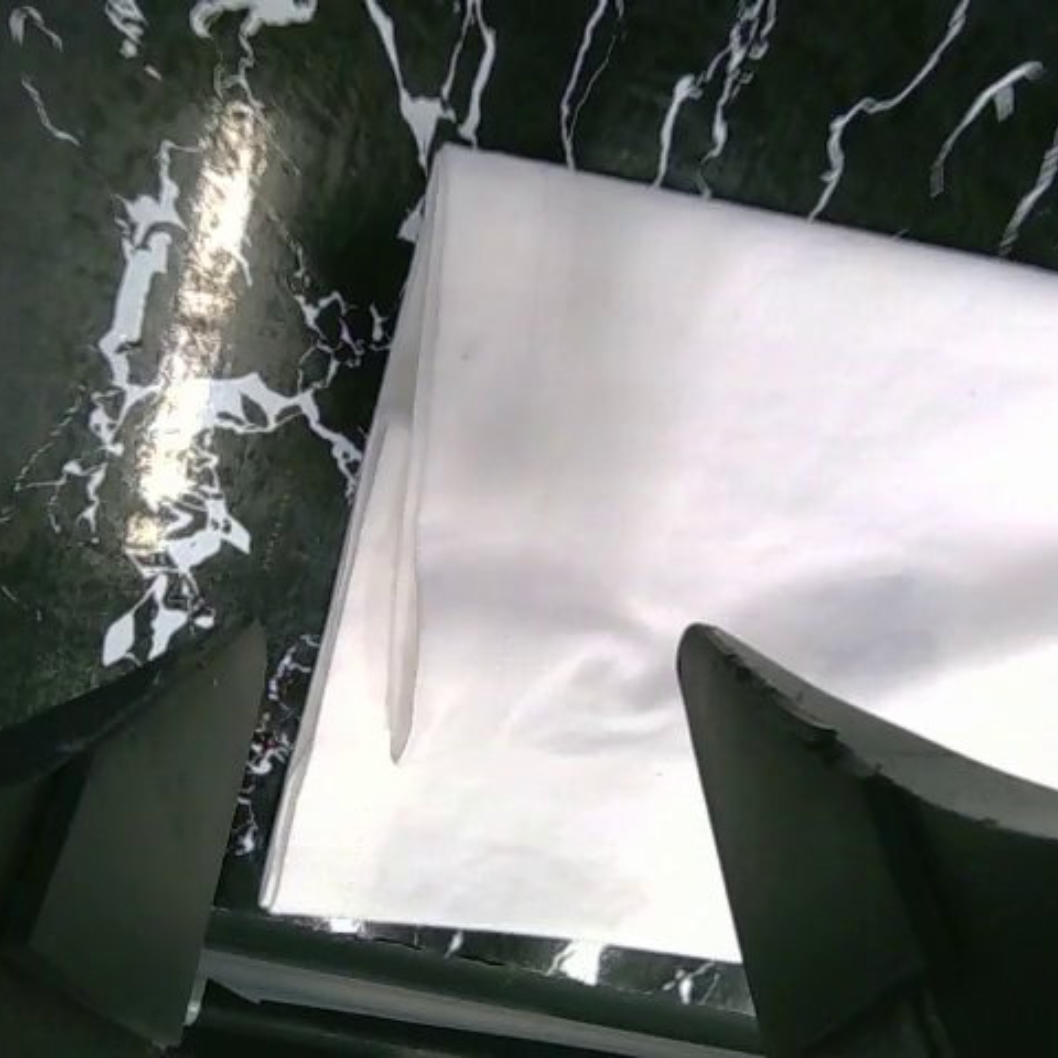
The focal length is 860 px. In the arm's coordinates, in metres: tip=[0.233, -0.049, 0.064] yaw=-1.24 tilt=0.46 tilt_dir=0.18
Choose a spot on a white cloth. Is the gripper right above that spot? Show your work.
White cloth: at (882, 457)
Where the gripper would land: (457, 536)
Offset right in the picture ≈ 0.098 m
Offset up in the picture ≈ 0.017 m
Picture right, in the arm's axes = (cos(yaw), sin(yaw)) = (cos(-1.24), sin(-1.24)) = (0.325, -0.946)
Picture up, in the arm's axes = (-sin(yaw), cos(yaw)) = (0.946, 0.325)
Move = offset right * picture right + offset up * picture up = 0.098 * (0.325, -0.946) + 0.017 * (0.946, 0.325) = (0.048, -0.087) m
New position = tip + move = (0.233, -0.049) + (0.048, -0.087) = (0.281, -0.136) m
Length of the move = sqrt(0.048^2 + (-0.087)^2) = 0.099 m
Lined up (within 0.02 m)? 0.099 >= 0.02, so no
